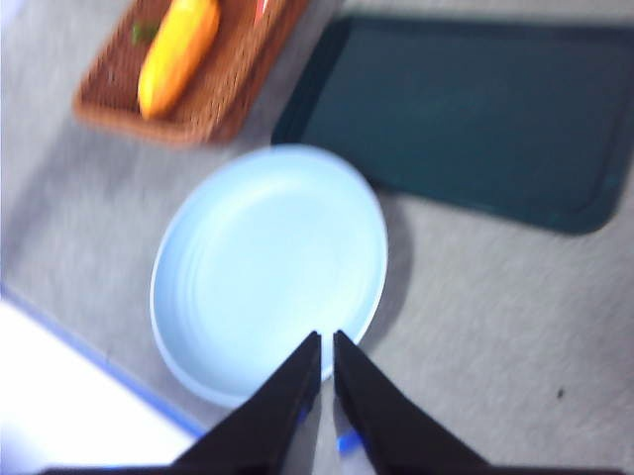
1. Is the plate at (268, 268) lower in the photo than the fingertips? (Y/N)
N
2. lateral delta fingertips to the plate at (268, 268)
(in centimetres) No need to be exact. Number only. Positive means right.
-4
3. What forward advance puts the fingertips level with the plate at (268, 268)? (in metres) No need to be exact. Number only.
0.22
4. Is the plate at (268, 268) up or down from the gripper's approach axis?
down
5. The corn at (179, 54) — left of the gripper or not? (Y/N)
Y
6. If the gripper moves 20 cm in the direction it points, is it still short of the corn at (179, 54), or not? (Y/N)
Y
